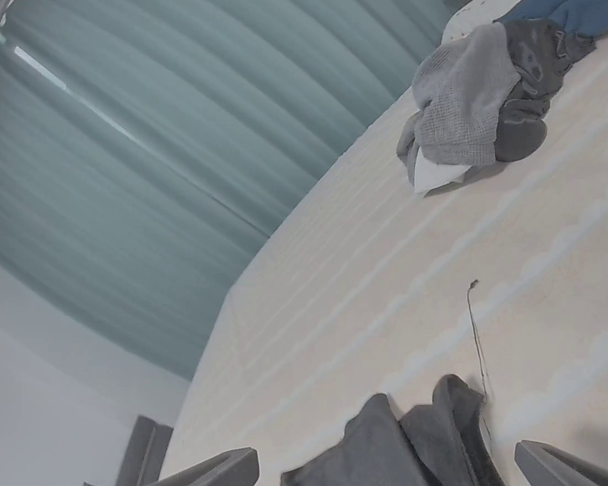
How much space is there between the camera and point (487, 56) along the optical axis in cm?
25.0

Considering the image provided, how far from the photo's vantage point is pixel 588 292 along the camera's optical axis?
0.354ft

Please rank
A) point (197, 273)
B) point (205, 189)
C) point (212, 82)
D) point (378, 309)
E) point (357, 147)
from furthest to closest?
point (197, 273)
point (205, 189)
point (212, 82)
point (357, 147)
point (378, 309)

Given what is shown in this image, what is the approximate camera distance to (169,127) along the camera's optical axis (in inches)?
58.74

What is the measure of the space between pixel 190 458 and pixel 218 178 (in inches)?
53.27

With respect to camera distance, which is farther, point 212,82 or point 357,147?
point 212,82

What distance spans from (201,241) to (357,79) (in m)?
1.24

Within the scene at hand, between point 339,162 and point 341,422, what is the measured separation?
103.1cm

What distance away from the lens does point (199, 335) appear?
217.6 cm

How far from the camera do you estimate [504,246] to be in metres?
0.18

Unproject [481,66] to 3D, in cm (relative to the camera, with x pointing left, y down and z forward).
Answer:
(-16.9, -19.7, 24.8)

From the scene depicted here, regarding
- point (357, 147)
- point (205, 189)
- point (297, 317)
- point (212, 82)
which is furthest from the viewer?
point (205, 189)

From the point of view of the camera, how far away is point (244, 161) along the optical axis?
155.4cm

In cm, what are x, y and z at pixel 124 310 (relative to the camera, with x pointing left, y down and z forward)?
(140.6, 44.5, 207.6)

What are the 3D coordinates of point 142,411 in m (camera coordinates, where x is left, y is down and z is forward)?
(1.387, 1.252, 1.991)

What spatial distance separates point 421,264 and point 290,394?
224 millimetres

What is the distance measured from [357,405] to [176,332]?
2.29 meters

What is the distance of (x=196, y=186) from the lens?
1629mm

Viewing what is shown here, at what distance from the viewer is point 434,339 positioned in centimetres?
18.9

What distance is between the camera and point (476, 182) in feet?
0.89

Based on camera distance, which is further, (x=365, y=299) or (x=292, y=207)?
(x=292, y=207)

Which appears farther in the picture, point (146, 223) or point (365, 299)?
point (146, 223)

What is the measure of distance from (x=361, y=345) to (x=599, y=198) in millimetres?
240
